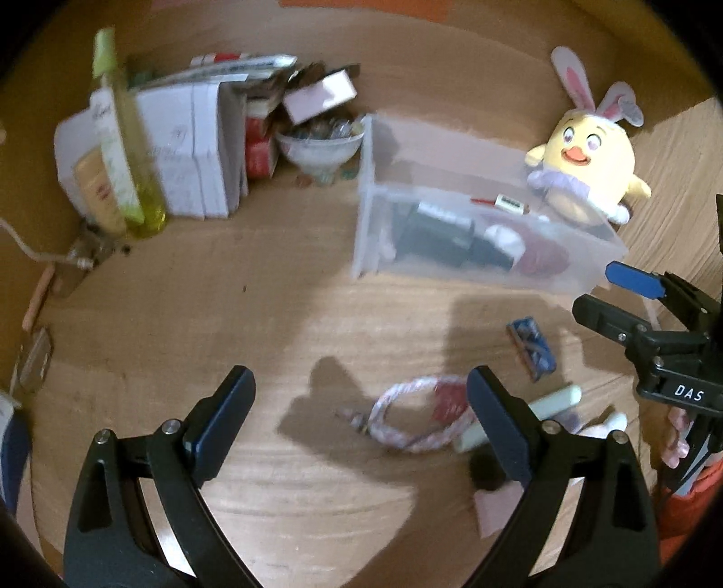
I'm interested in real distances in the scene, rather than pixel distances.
Operator: How far is pixel x=440, y=181 to pixel x=204, y=316?
Robot: 285 millimetres
Operator: How far back from the lens is pixel x=148, y=191?
Robot: 198 millimetres
Operator: In this picture, how far from the camera is pixel x=387, y=335?
Robot: 182 millimetres
Operator: What's the camera's distance to pixel x=204, y=316?
Robot: 174 millimetres
Operator: How far into the scene is pixel x=312, y=482, counting from the camera?
Robot: 119 millimetres
